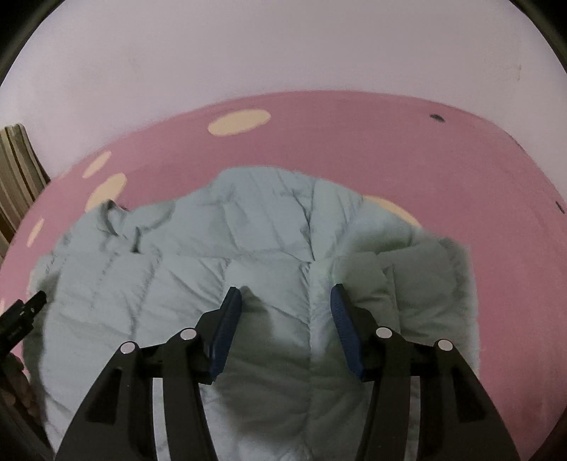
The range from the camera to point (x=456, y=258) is 12 cm.
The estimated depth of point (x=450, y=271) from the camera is 11 cm.
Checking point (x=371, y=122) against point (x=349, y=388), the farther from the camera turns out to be point (x=371, y=122).
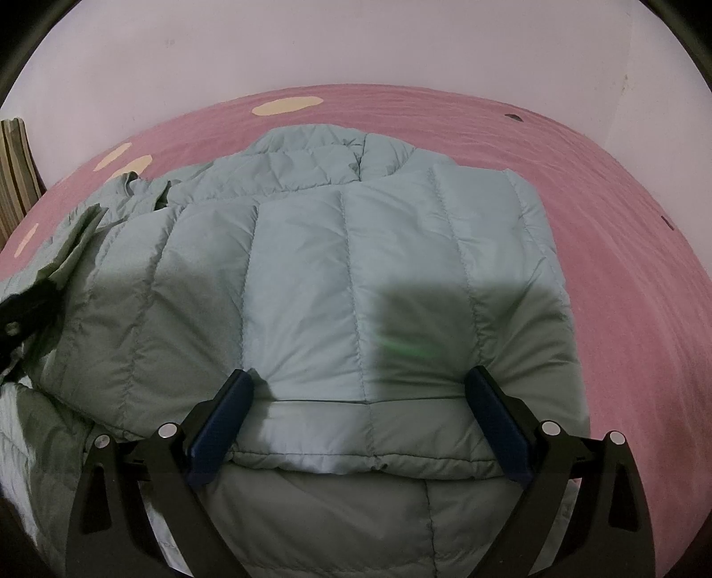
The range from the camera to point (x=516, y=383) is 10 cm.
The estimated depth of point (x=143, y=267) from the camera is 12 cm.
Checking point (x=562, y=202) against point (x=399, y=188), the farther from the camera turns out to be point (x=562, y=202).
